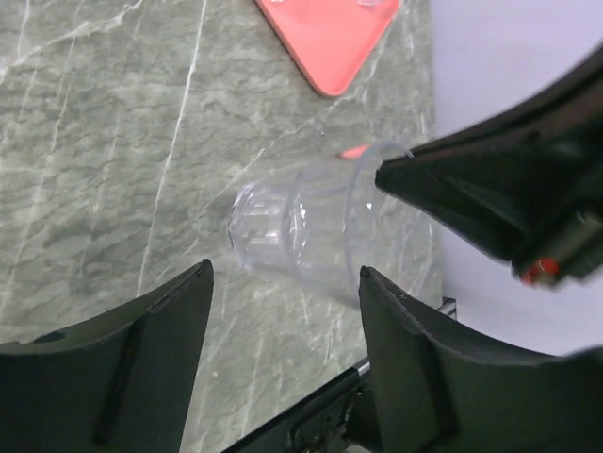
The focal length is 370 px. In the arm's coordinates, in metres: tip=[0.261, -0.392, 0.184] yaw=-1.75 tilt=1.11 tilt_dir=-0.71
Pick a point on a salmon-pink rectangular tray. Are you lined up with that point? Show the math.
Salmon-pink rectangular tray: at (330, 37)
Going straight down, the gripper lands at: (129, 251)
Error right in the image ≈ 0.199 m
Error up in the image ≈ 0.225 m
Image right, in the arm's axes = (cos(yaw), sin(yaw)) = (cos(-1.75), sin(-1.75)) = (-0.178, -0.984)
Image up, in the arm's axes = (-sin(yaw), cos(yaw)) = (0.984, -0.178)
Move = error right × image right + error up × image up = 0.199 × (-0.178, -0.984) + 0.225 × (0.984, -0.178) = (0.186, -0.236) m
Goal = tip + move = (0.261, -0.392) + (0.186, -0.236) = (0.447, -0.628) m
Length of the move = √(0.186² + (-0.236)²) = 0.300 m
Lined up (within 0.02 m)? 0.300 ≥ 0.02, so no
